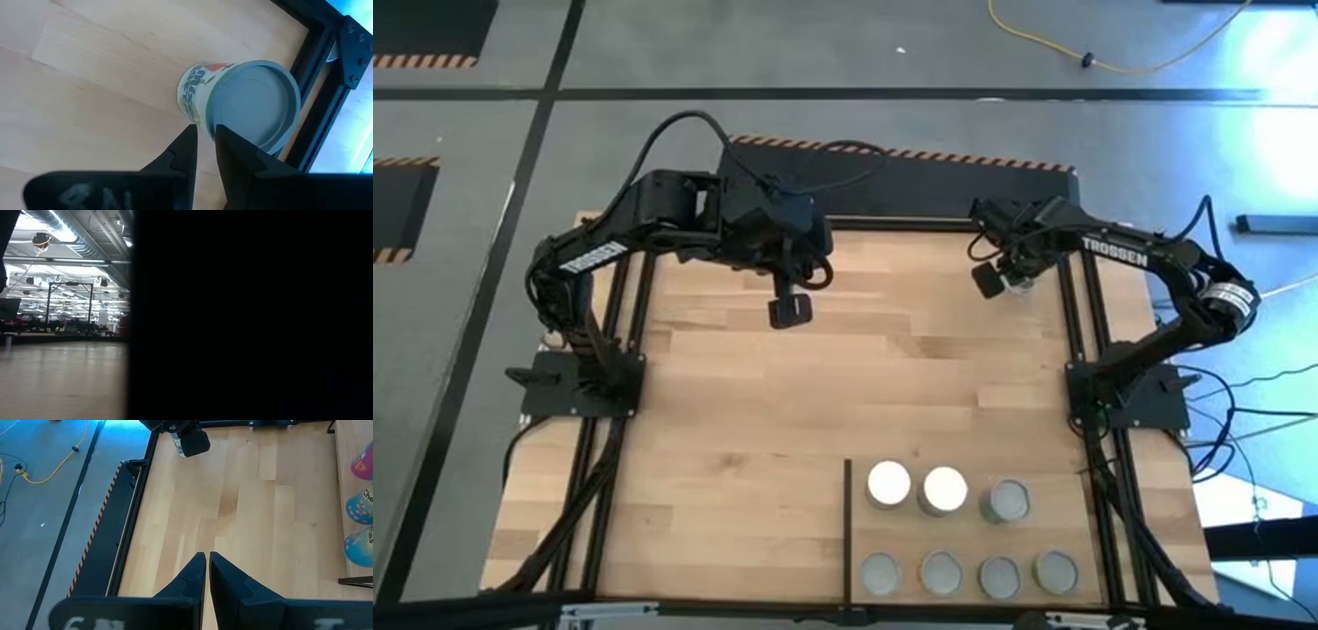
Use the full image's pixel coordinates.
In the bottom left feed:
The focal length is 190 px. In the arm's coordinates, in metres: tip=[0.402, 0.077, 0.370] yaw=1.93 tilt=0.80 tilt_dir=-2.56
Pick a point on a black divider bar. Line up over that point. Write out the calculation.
Black divider bar: pixel (355, 581)
Going straight down, the gripper lands at: (227, 599)
Gap right in the picture ≈ 0.237 m
Gap up in the picture ≈ 0.022 m
Picture right, in the arm's axes = (cos(yaw), sin(yaw)) = (cos(1.93), sin(1.93)) = (-0.352, 0.936)
Picture up, in the arm's axes = (-sin(yaw), cos(yaw)) = (-0.936, -0.352)
Move = gap right × picture right + gap up × picture up = 0.237 × (-0.352, 0.936) + 0.022 × (-0.936, -0.352) = (-0.104, 0.214) m
New position = tip + move = (0.402, 0.077) + (-0.104, 0.214) = (0.298, 0.291) m
Length of the move = √((-0.104)² + 0.214²) = 0.238 m
Lined up before the move (within 0.02 m)? 0.238 ≥ 0.02, so no
